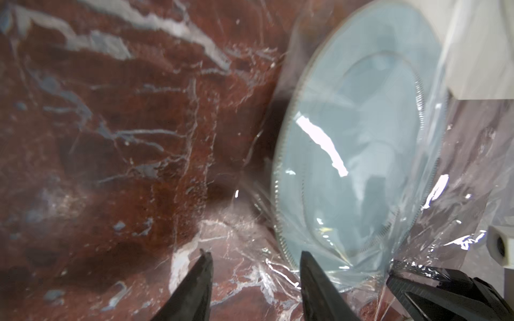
Aligning the TCP with the plastic wrap @ (452, 187) requires a shift to the right.
